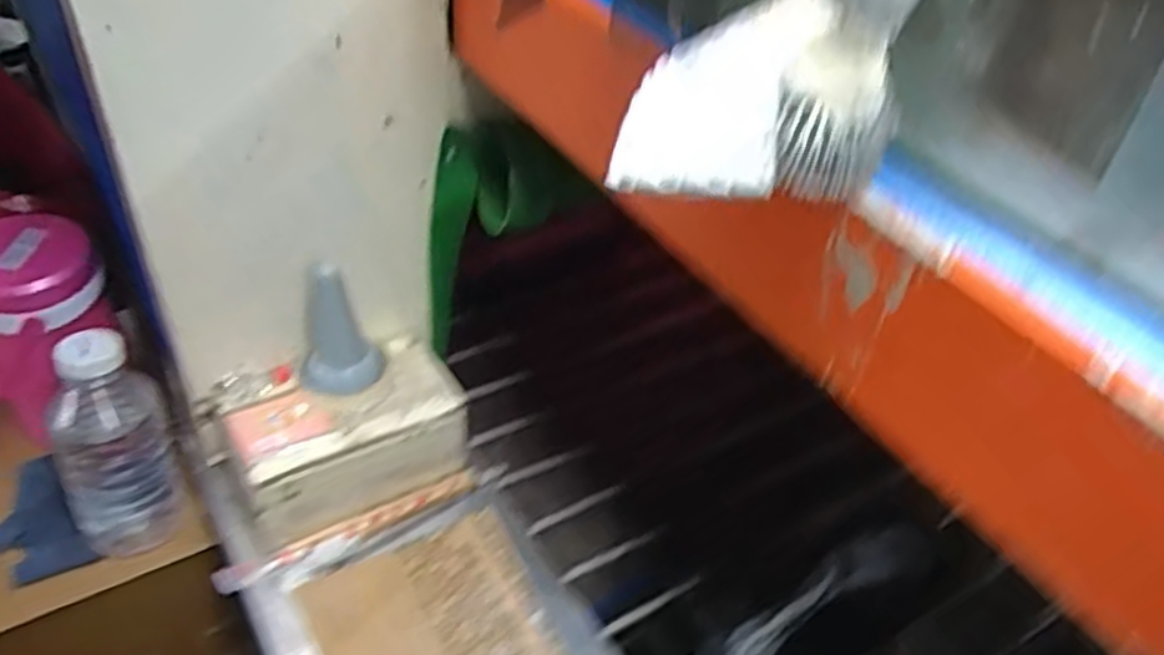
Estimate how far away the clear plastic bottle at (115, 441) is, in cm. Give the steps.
Edges: (85, 329), (134, 555)
Physical span ≈ 21.1 cm
Span in the image = √((134 − 85)² + (555 − 329)²) = 231 px
Focal length ≈ 880 px
Depth = focal length × physical span ÷ span in the image = 880 × 21.1 ÷ 231 = 80.4 cm
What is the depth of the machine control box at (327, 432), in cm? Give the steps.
Edges: (242, 486), (462, 389)
Physical span ≈ 22.0 cm
Span in the image = √((462 − 242)² + (486 − 389)²) = 240 px
Depth = focal length × physical span ÷ span in the image = 880 × 22.0 ÷ 240 = 80.7 cm
